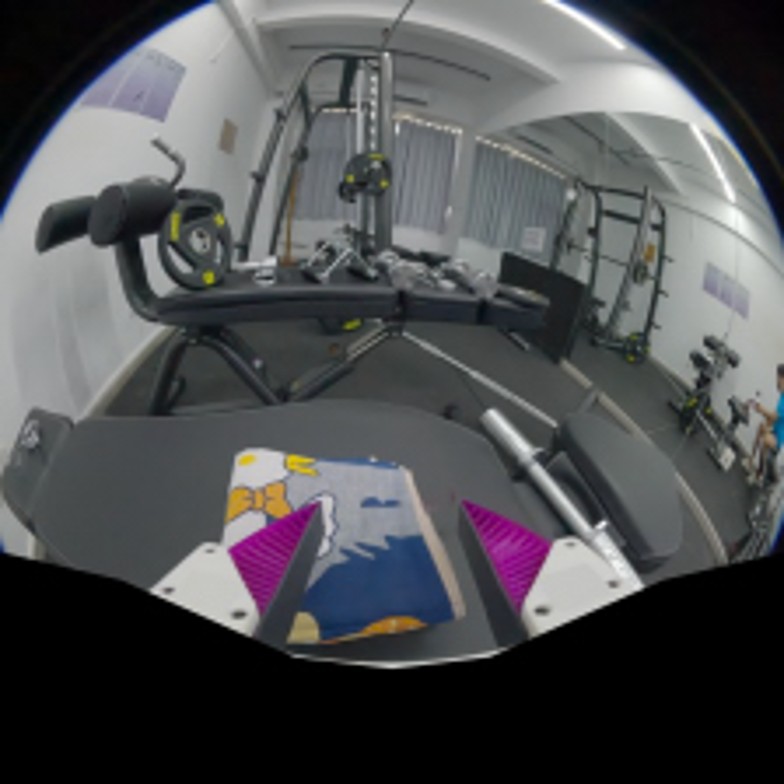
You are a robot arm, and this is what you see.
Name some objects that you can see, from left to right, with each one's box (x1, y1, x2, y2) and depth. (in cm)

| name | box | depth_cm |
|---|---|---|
| black weight bench | [35, 182, 546, 416] | 61.4 |
| black weight plate | [158, 200, 234, 290] | 60.0 |
| grey window curtain | [294, 112, 455, 234] | 365.3 |
| grey window curtain | [462, 144, 567, 259] | 413.6 |

